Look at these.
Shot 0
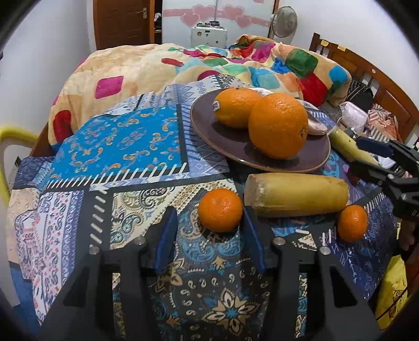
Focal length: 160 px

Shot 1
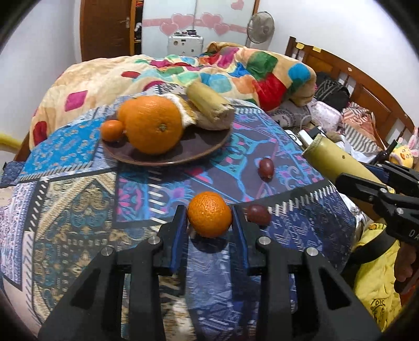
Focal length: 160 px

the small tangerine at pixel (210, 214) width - 3.1 cm
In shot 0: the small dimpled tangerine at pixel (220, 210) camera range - 10.8 cm
